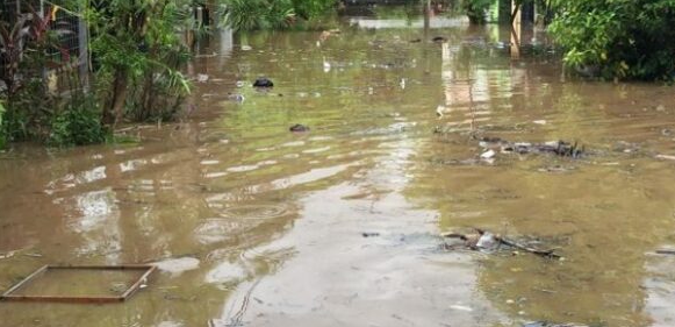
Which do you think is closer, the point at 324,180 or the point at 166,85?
the point at 324,180

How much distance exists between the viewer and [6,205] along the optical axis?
375 inches

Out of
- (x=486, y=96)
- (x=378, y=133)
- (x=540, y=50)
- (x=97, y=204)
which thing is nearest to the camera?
(x=97, y=204)

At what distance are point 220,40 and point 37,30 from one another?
1955cm

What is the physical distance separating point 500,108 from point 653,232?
8010 millimetres

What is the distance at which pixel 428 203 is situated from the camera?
933 centimetres

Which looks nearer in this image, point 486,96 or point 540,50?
point 486,96

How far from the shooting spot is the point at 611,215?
8.65 meters

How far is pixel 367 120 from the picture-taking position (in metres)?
14.9

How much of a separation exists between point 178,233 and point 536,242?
108 inches

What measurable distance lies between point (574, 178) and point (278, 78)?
11.9 m

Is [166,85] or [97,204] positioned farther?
[166,85]

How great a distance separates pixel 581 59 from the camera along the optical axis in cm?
1978

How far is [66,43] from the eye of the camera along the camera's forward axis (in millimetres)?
19045

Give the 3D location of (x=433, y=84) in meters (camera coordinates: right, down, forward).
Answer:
(1.78, -1.46, 20.09)

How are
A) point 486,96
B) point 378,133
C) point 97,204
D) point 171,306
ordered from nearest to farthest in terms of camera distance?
point 171,306 → point 97,204 → point 378,133 → point 486,96

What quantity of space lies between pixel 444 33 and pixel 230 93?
20.2 meters

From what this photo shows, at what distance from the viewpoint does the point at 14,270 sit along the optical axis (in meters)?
7.45

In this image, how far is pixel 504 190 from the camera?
9.71 m

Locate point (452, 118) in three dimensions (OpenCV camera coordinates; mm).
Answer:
(1591, -627, 15010)

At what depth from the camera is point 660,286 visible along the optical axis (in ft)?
22.1

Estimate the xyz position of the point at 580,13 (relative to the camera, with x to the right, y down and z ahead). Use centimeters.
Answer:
(443, -274, 1969)

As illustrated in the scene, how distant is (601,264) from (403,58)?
1932cm
